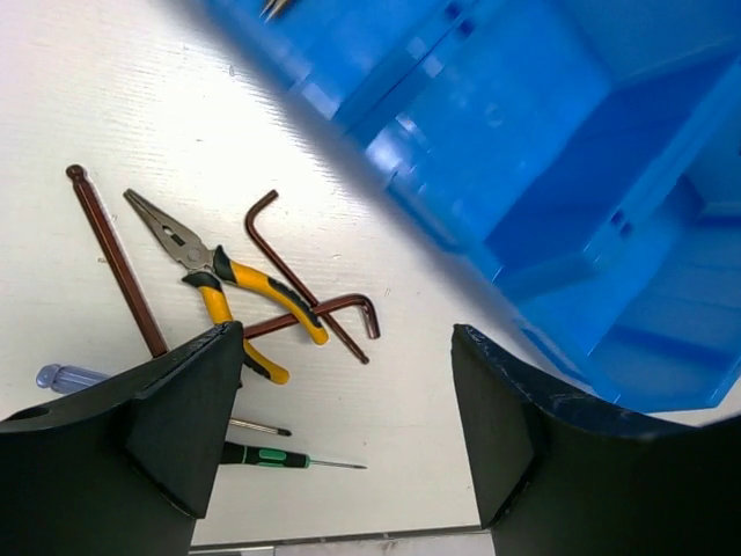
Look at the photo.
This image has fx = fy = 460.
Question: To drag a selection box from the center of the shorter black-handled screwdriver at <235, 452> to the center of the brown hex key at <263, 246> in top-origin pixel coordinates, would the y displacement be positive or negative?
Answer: negative

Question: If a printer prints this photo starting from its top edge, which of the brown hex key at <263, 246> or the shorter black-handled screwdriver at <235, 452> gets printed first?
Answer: the brown hex key

